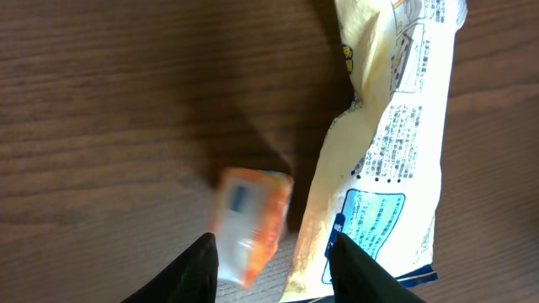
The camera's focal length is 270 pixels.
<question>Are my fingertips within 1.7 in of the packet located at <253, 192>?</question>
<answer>No.</answer>
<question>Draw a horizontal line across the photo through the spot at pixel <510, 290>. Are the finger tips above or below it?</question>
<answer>Above.</answer>
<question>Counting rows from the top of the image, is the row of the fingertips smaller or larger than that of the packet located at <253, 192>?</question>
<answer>Larger.</answer>
